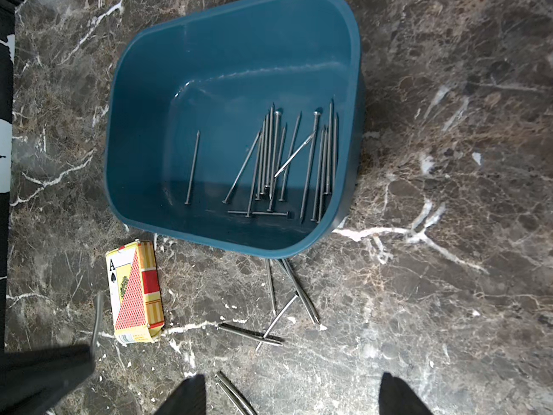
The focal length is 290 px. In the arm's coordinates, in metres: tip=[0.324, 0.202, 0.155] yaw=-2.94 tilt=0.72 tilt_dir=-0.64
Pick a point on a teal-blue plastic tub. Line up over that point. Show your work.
Teal-blue plastic tub: pixel (205, 70)
Where the gripper would land: (384, 306)
Gap right in the image ≈ -0.168 m
Gap up in the image ≈ 0.206 m
Image right, in the arm's axes = (cos(yaw), sin(yaw)) = (cos(-2.94), sin(-2.94)) = (-0.980, -0.200)
Image up, in the arm's axes = (-sin(yaw), cos(yaw)) = (0.200, -0.980)
Move = gap right × image right + gap up × image up = -0.168 × (-0.980, -0.200) + 0.206 × (0.200, -0.980) = (0.206, -0.168) m
Target = tip + move = (0.324, 0.202) + (0.206, -0.168) = (0.530, 0.034) m
Distance to move = √(0.206² + (-0.168)²) = 0.266 m
Lined up before moving (within 0.02 m)? 0.266 ≥ 0.02, so no
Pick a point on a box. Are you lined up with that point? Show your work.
Box: pixel (137, 312)
Where the gripper would land: (384, 306)
Gap right in the image ≈ -0.266 m
Gap up in the image ≈ -0.031 m
Image right, in the arm's axes = (cos(yaw), sin(yaw)) = (cos(-2.94), sin(-2.94)) = (-0.980, -0.200)
Image up, in the arm's axes = (-sin(yaw), cos(yaw)) = (0.200, -0.980)
Move = gap right × image right + gap up × image up = -0.266 × (-0.980, -0.200) + (-0.031) × (0.200, -0.980) = (0.254, 0.084) m
Target = tip + move = (0.324, 0.202) + (0.254, 0.084) = (0.578, 0.286) m
Distance to move = √(0.254² + 0.084²) = 0.268 m
Lined up (within 0.02 m)? 0.268 ≥ 0.02, so no
